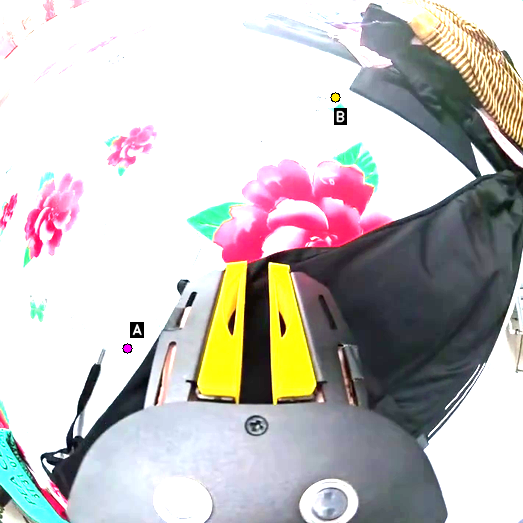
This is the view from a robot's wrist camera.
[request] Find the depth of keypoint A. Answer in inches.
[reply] 7.3
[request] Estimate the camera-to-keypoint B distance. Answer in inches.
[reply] 10.9
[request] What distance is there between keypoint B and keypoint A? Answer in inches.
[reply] 18.7
